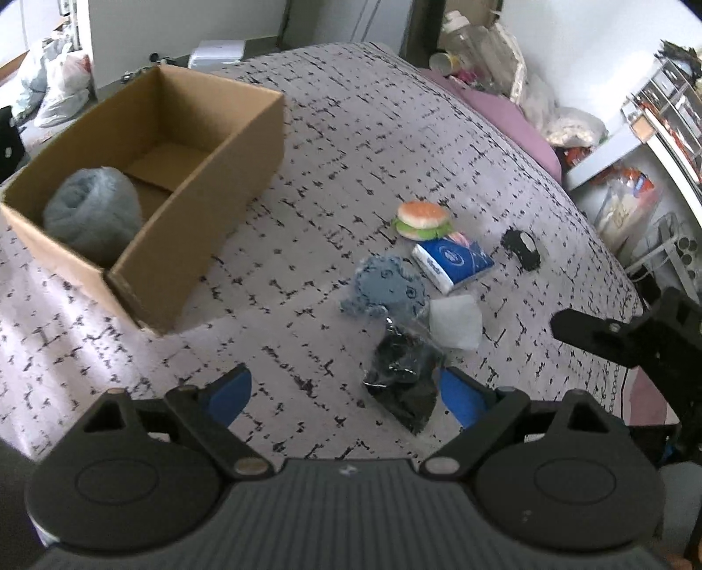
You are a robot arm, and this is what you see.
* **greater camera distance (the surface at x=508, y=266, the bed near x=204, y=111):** Not in frame
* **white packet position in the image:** x=456, y=320
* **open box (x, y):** x=228, y=176
